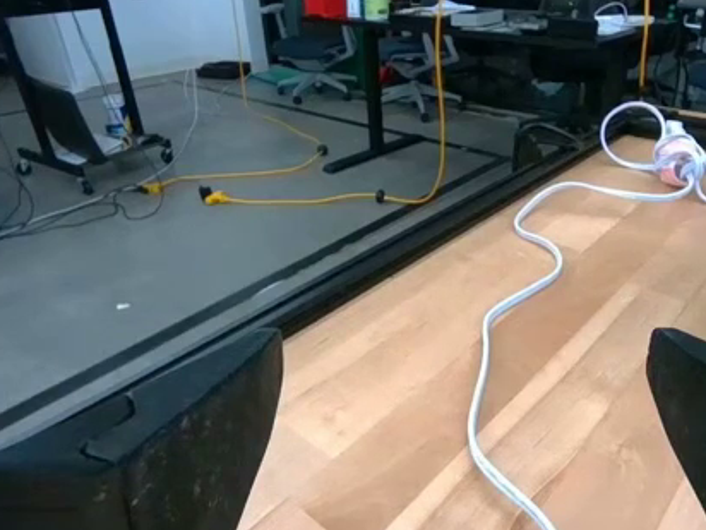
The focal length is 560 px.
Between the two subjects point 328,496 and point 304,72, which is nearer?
point 328,496

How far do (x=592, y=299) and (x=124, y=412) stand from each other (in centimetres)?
38.2

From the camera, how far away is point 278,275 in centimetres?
200.6

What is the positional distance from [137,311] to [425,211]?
122.5cm

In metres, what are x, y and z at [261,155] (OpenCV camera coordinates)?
(-0.503, -0.616, 3.191)

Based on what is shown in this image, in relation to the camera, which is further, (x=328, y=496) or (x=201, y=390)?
(x=328, y=496)

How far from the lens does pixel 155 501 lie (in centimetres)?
6.9

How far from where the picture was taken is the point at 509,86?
355.7cm

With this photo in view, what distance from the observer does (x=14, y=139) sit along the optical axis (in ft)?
11.331

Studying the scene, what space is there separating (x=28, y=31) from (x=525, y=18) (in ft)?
9.998

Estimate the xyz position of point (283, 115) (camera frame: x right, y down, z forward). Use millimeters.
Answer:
(-460, -1015, 3848)

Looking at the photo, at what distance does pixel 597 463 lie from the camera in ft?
0.890

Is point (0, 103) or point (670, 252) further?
point (0, 103)

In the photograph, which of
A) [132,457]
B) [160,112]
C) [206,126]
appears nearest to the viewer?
[132,457]

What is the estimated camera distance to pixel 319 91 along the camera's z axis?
14.622 feet

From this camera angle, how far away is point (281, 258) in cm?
212.8

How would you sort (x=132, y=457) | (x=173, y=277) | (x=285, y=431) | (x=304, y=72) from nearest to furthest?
(x=132, y=457), (x=285, y=431), (x=173, y=277), (x=304, y=72)

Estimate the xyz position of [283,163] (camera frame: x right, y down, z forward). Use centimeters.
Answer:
(-36.1, -54.2, 303.4)

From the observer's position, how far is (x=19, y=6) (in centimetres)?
250.3

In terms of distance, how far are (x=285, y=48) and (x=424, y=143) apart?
141.6cm

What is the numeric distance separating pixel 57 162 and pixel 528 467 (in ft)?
10.066

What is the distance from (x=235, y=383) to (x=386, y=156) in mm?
3088

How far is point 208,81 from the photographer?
15.741ft
